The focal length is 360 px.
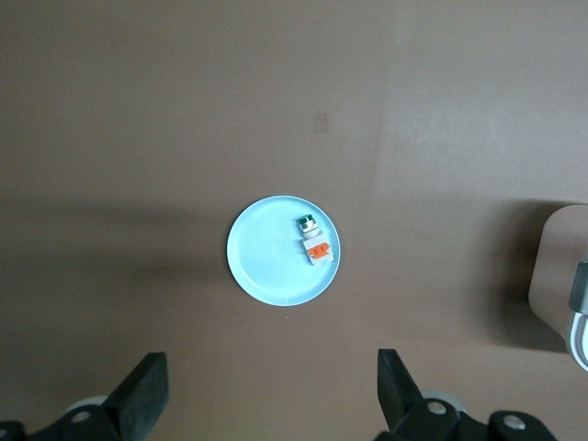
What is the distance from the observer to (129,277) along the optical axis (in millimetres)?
607

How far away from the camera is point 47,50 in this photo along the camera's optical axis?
550 mm

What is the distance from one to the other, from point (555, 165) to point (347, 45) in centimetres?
37.9

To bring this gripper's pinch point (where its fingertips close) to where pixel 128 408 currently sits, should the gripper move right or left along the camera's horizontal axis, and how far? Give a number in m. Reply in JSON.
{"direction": "left", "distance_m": 0.045}

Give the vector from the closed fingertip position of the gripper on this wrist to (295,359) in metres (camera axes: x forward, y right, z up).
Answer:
(0.461, 0.007, -0.176)

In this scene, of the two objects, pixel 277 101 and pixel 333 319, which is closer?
pixel 277 101

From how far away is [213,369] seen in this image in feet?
2.07

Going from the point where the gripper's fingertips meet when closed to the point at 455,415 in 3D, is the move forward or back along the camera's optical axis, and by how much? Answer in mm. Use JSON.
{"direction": "back", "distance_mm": 63}

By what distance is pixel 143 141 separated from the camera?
570 mm

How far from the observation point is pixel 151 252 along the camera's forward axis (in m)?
0.60

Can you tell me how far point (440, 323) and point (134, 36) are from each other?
2.232 feet

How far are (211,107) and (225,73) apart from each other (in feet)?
0.18

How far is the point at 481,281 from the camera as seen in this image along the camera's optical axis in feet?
1.95

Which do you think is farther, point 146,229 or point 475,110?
point 146,229

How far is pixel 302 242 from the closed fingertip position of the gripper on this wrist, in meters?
0.42

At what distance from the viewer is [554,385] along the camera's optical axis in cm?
62.0

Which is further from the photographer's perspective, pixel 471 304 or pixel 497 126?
pixel 471 304

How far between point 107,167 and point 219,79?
9.11 inches

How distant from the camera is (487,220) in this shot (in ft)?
1.89

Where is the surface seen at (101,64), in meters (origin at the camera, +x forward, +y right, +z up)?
(0.552, -0.306, 0.250)

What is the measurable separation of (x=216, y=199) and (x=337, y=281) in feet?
0.80

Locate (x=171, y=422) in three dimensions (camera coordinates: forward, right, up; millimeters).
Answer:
(652, -232, -365)

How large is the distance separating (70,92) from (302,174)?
391 mm

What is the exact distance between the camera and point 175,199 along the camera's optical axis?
0.58 m

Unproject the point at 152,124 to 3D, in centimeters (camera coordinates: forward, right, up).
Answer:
(56.5, -23.1, 15.9)
